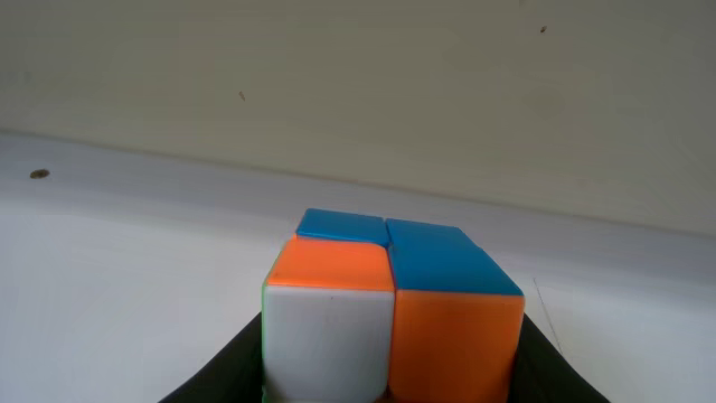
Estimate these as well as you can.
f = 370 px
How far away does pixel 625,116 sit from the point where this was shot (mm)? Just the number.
208
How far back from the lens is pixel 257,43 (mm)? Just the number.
205
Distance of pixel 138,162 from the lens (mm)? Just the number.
235
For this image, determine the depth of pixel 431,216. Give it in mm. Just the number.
229
